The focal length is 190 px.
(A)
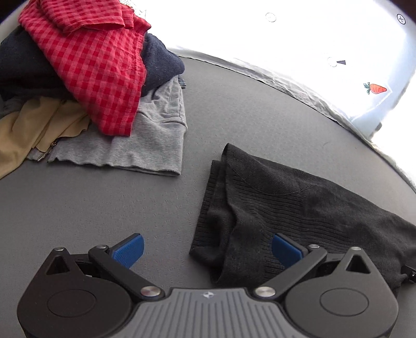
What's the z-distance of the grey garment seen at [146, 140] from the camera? 22.3 cm
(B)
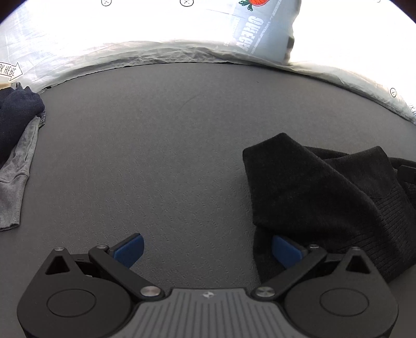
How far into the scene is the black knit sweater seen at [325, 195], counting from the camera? 13.1 cm
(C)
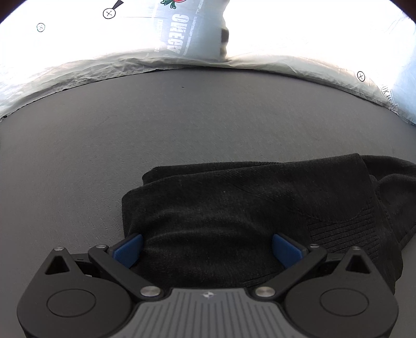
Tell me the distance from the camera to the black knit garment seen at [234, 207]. 13.4 cm
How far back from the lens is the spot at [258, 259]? 12.2 cm
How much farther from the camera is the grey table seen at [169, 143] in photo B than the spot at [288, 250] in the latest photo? 12.2 cm
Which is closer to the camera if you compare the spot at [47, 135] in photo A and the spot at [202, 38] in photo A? the spot at [47, 135] in photo A
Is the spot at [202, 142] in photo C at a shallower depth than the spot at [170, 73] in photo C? yep
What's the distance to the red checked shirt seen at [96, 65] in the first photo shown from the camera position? 16.6 cm
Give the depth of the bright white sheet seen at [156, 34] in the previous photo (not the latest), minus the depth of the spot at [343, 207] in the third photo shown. 18.0 cm
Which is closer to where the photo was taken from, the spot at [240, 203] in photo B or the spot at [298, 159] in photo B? the spot at [298, 159] in photo B
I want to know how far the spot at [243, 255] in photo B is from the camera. 15.8 cm
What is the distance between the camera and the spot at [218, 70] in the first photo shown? 43.7 cm
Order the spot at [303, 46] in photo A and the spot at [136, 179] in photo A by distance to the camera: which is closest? the spot at [136, 179] in photo A
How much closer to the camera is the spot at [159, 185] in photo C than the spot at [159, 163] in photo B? 6.4 cm
